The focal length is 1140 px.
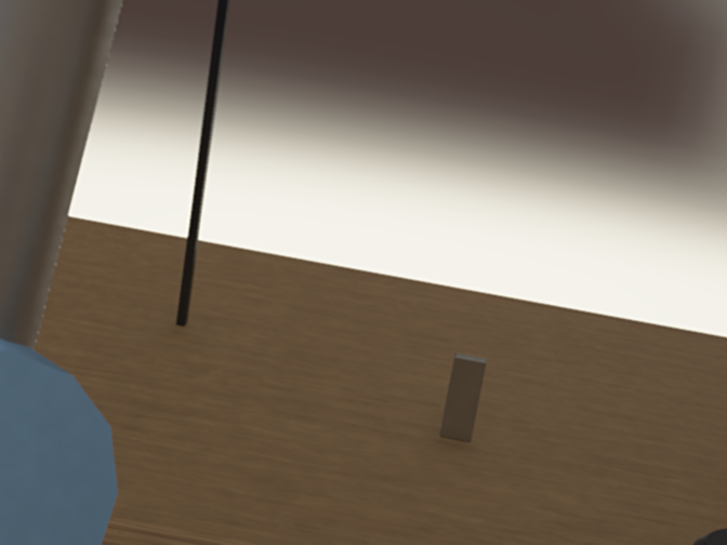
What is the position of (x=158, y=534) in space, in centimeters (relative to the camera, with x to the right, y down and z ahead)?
(-11.2, 14.3, 62.3)

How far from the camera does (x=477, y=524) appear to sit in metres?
2.618

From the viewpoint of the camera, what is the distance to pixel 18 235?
1.024ft

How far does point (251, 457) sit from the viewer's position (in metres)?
2.786

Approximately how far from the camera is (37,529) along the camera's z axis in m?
0.322

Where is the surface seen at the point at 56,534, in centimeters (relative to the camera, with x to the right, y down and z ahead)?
(-8.8, 7.5, 32.8)

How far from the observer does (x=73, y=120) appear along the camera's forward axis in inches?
12.51

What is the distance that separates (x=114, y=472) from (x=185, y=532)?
307 millimetres

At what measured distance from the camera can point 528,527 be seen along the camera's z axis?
8.692ft

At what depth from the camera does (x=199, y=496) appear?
8.314 ft

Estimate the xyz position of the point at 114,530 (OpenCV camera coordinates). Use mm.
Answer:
(-135, 140, 620)

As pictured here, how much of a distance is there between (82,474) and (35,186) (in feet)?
0.273

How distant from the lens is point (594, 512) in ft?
9.169

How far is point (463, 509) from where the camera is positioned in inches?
105.76

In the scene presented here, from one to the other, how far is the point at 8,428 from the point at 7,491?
0.061ft
